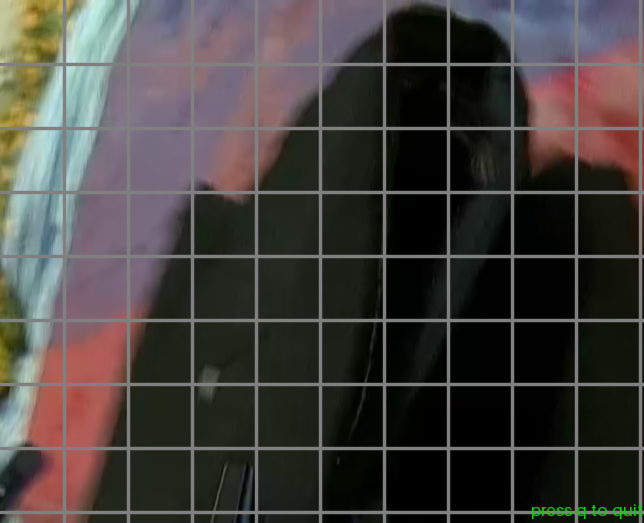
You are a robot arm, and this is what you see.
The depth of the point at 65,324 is 65.6 centimetres.
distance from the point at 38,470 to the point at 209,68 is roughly 39.8 centimetres
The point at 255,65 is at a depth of 47.2 centimetres.
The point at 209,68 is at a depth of 55.3 centimetres.
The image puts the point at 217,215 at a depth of 36.0 centimetres.
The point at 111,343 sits 52.5 centimetres from the camera.
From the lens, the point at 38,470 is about 32.1 centimetres away.
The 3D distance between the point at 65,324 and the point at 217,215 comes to 39.4 centimetres.
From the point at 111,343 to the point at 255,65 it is 28.2 centimetres.
